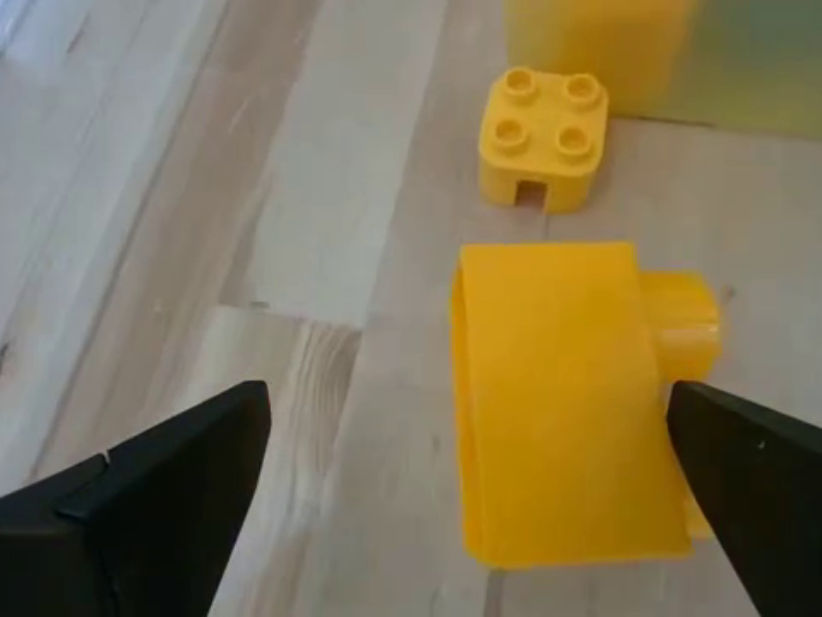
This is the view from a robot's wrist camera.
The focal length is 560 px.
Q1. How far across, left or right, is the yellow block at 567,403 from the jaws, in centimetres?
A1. 1.8 cm right

